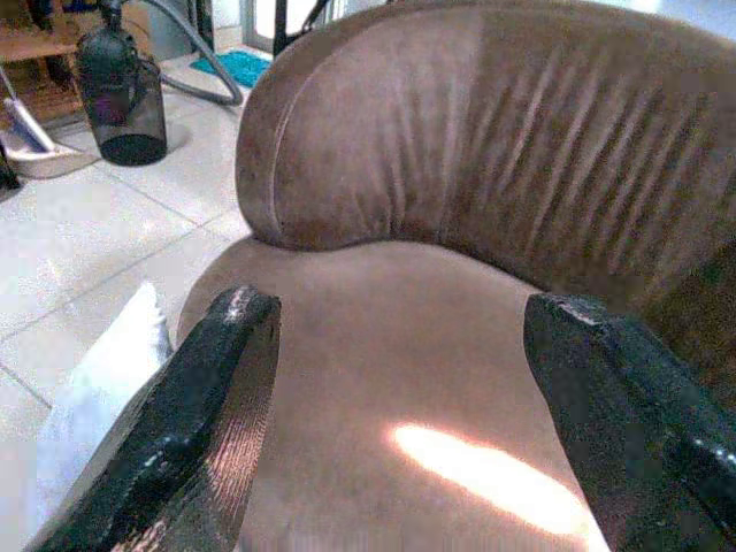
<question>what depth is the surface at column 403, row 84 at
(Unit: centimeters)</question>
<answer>Estimated at 62.5 centimeters.</answer>
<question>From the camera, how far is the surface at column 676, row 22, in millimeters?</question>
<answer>I'd say 597 millimeters.</answer>
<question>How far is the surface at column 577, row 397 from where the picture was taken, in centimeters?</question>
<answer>Close to 8.2 centimeters.</answer>
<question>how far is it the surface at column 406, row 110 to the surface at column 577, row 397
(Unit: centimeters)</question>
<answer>Somewhere around 60.6 centimeters.</answer>
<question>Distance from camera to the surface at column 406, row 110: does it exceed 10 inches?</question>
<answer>yes</answer>
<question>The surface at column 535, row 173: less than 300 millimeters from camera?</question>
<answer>no</answer>
